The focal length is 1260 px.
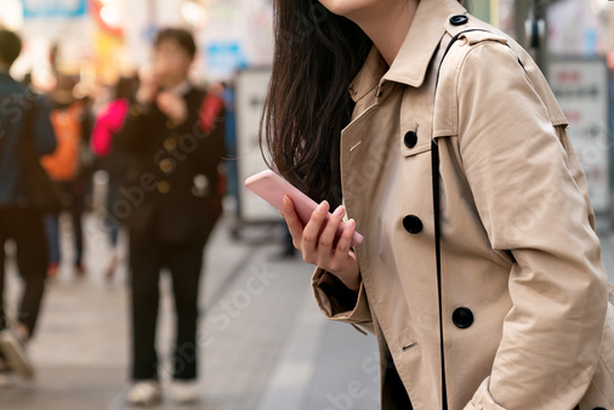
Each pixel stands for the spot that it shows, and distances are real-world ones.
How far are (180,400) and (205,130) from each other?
5.36ft

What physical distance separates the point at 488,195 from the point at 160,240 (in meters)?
5.71

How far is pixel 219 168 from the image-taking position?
24.5ft

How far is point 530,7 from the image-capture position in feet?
16.3

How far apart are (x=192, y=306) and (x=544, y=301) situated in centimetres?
589

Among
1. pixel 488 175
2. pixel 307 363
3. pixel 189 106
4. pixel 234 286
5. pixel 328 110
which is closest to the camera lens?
pixel 488 175

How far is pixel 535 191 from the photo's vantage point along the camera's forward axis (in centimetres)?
182

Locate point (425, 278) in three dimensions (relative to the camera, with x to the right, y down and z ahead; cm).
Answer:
(19, 12, 199)

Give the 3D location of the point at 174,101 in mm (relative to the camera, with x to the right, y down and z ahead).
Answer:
(-778, -607, 7317)

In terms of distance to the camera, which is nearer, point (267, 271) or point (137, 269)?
point (137, 269)

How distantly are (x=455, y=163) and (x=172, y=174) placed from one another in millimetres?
5445

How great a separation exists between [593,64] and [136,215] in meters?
2.80

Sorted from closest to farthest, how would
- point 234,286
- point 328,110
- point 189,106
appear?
point 328,110
point 189,106
point 234,286

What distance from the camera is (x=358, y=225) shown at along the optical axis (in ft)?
7.05

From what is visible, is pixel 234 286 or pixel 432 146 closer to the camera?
pixel 432 146

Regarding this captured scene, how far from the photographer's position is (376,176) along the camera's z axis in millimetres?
2102

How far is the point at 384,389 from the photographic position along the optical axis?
2.27m

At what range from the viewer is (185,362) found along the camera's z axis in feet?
24.7

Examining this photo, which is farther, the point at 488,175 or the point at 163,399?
the point at 163,399

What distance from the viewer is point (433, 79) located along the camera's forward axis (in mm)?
1991

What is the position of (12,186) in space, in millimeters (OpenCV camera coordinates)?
(-1907, -122, 8080)

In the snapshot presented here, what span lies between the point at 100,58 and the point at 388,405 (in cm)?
4418

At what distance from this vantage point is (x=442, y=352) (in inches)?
78.2
